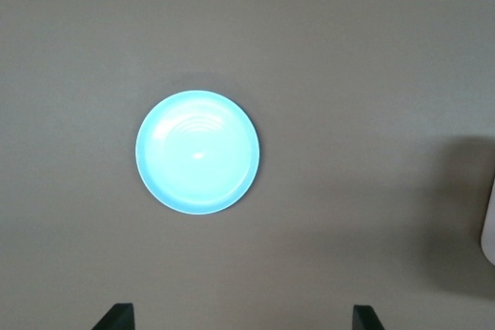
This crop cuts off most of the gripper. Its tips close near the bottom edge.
Query: Homework: given the wrist camera view, must the robot's hand move up or down to point directly at the light blue plate seen at column 196, row 141?
Result: Up
Query: distance left right from fingers to the light blue plate seen at column 196, row 141 (m)?
Result: Left: 0.096 m
Query: Where along the depth axis is the light blue plate seen at column 196, row 141, counting from the camera (m)?
Result: ~0.565 m
